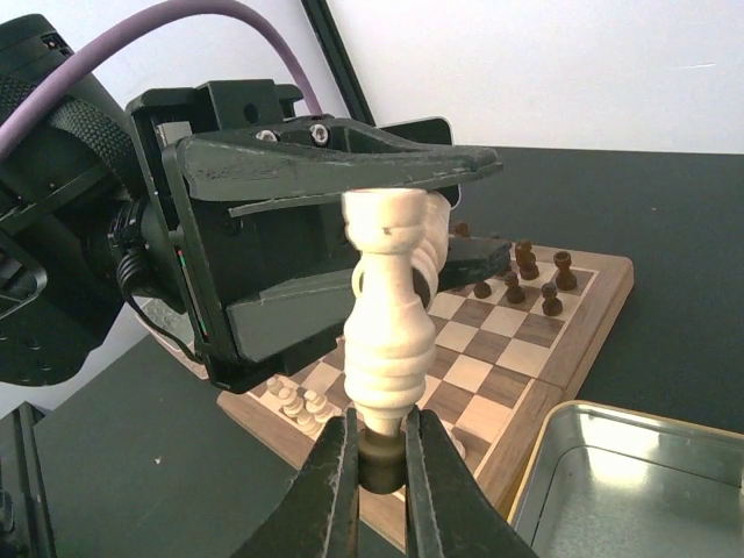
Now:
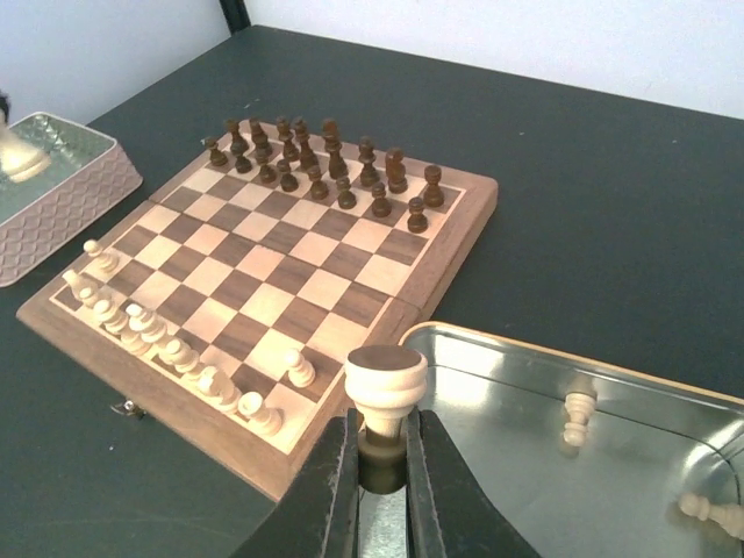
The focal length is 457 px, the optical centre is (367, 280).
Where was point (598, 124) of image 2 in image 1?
[742, 189]
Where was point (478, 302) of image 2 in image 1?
[625, 381]
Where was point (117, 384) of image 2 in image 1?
[294, 460]
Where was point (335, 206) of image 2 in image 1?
[471, 296]
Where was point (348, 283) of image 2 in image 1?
[489, 366]
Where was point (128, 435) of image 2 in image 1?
hidden
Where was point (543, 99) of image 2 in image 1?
[674, 171]
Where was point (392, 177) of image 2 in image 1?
[523, 265]
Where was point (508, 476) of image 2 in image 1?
out of view
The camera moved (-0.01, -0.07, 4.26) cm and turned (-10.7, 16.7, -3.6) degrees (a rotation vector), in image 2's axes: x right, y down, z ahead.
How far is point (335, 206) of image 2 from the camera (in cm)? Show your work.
Same point in image 1: (471, 296)
Lens distortion: small
Without the rotation = (471, 296) rotated by (10.7, -16.7, 3.6) degrees = (338, 212)
Shift in y = 212 - 206 = 6 px, too small to triangulate
Depth by eye: about 38.0 cm
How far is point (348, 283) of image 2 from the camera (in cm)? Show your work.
Same point in image 1: (489, 366)
Lens distortion: small
Without the rotation = (489, 366) rotated by (10.7, -16.7, 3.6) degrees = (349, 281)
Shift in y = 281 - 283 = -2 px, too small to triangulate
Depth by eye: about 32.4 cm
